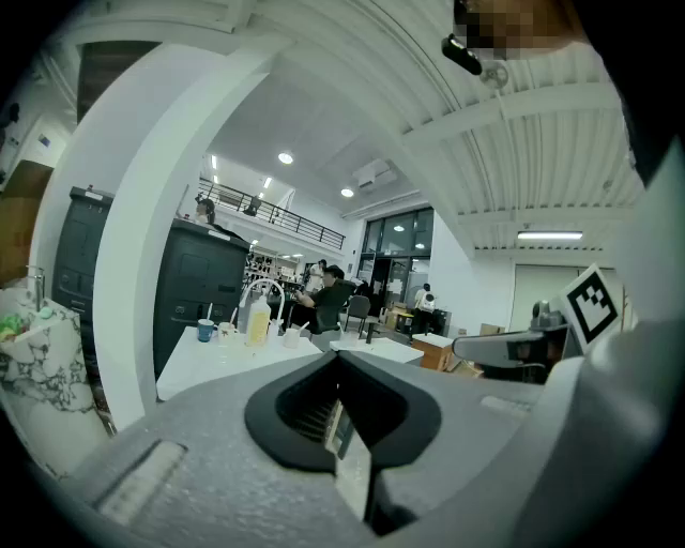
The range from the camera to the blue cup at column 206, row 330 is 59 centimeters.
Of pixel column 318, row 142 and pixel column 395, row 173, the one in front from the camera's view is pixel column 318, row 142.
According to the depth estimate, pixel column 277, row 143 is 416 centimeters from the camera.
